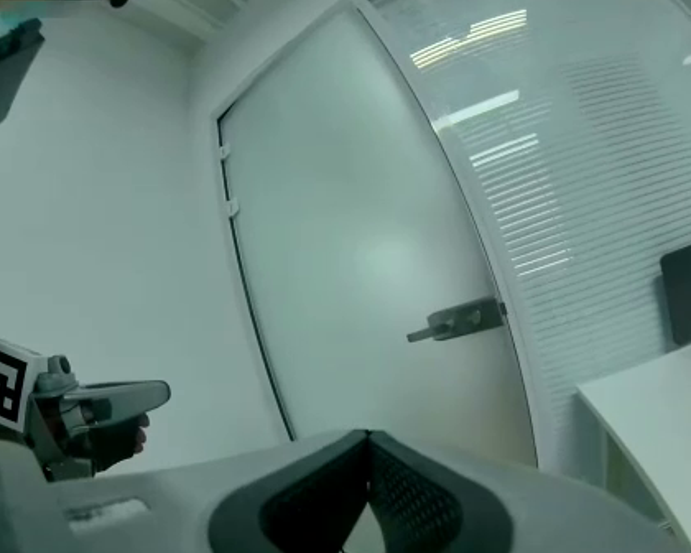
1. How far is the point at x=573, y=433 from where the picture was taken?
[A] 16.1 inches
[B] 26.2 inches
A
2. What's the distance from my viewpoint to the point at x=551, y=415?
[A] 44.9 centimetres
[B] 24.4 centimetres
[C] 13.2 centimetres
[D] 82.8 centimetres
A
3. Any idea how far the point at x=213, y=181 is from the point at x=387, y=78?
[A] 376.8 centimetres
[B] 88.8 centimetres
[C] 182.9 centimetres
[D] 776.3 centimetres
B
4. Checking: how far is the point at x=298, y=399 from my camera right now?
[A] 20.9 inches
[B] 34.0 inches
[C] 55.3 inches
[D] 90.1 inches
B
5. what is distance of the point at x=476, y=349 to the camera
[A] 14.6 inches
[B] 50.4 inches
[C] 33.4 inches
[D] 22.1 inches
D
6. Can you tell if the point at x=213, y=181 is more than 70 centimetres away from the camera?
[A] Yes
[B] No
A
